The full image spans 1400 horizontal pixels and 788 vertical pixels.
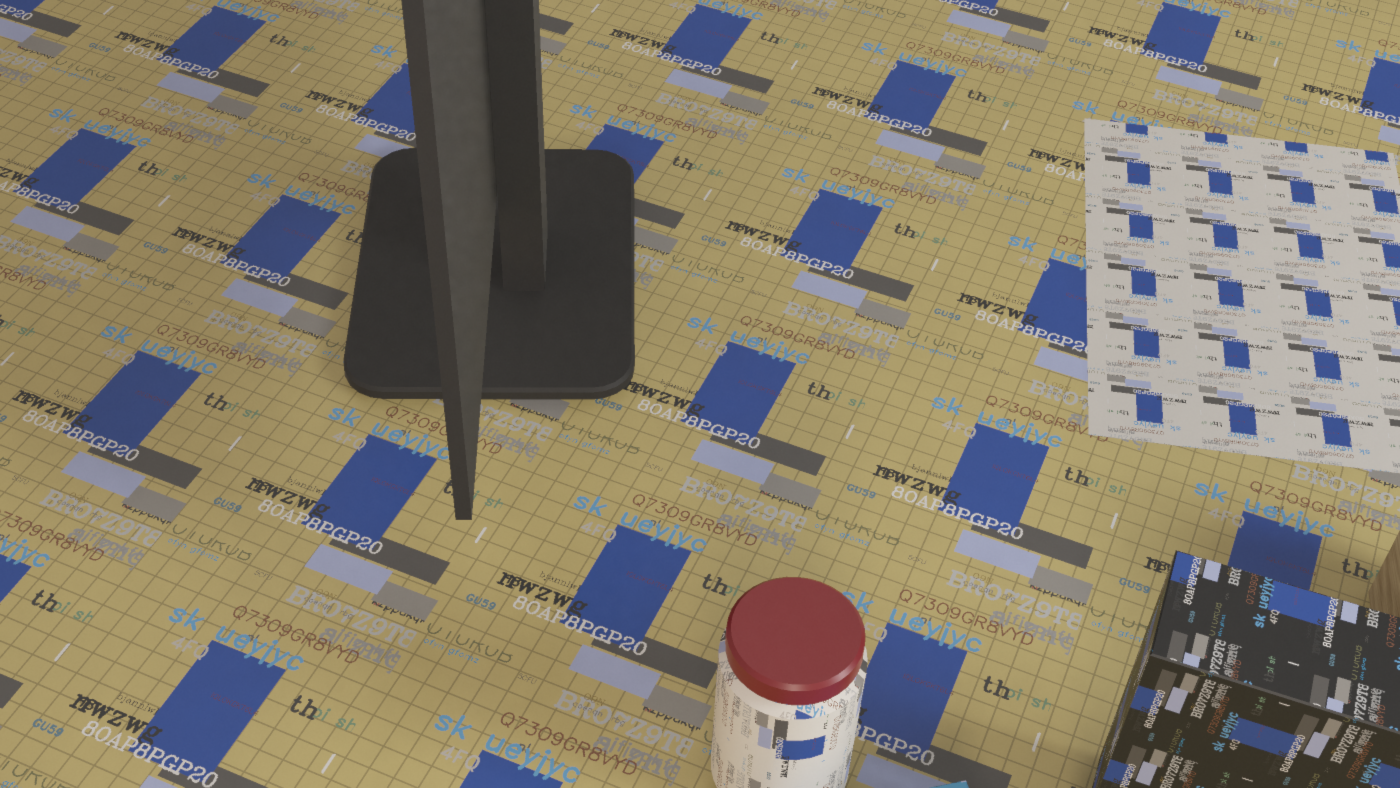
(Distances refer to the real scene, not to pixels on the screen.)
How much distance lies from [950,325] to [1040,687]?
0.263 meters

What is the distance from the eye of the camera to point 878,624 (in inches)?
36.89

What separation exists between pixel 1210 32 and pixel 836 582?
593 mm

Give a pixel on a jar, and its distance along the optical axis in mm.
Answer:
(788, 687), 770 mm

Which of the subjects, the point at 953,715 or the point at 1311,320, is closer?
the point at 953,715

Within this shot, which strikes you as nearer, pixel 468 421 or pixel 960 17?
pixel 468 421

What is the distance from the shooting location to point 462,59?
82.1cm

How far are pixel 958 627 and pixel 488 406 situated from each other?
29.8cm

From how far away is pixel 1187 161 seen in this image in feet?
3.962

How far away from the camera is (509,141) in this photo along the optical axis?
1.001m

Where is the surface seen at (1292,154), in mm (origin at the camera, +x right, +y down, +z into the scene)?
(403, -163, 1216)

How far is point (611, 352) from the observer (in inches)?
41.43

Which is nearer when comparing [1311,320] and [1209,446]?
[1209,446]

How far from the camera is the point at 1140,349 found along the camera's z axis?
42.63 inches

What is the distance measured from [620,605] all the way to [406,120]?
0.430 metres

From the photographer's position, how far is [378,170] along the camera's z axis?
115.8 centimetres

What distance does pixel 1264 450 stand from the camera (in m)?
1.030

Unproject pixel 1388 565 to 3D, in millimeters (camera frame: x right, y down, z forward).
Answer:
(360, 90, 935)
